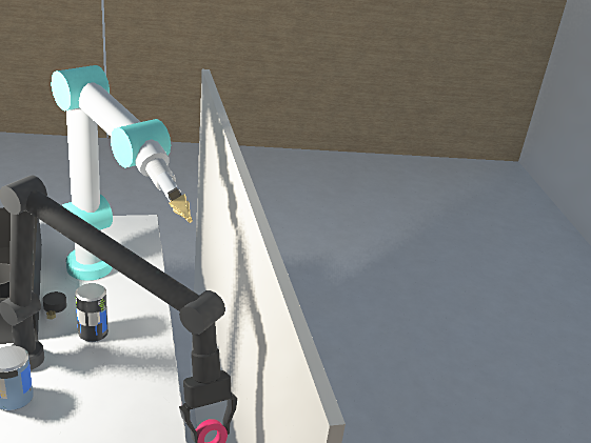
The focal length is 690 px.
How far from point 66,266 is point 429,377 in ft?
4.801

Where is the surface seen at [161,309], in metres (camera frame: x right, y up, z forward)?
(-0.326, -0.216, 1.671)

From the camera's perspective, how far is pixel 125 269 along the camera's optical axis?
118.8cm

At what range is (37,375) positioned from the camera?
1.441 m

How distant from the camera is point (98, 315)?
1.512m

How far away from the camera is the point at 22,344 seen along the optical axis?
142.5 centimetres

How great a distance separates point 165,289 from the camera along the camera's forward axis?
46.23 inches

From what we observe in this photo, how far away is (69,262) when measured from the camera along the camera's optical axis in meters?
1.741

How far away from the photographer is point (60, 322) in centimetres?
159.3

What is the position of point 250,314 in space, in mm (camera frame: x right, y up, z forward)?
(-85, -174, 1284)

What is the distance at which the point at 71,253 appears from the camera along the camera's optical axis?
177.8 centimetres

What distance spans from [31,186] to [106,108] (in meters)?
0.310

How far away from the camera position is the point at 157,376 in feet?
4.840

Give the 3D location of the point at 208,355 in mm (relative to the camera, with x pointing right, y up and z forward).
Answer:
(-151, -230, 1178)
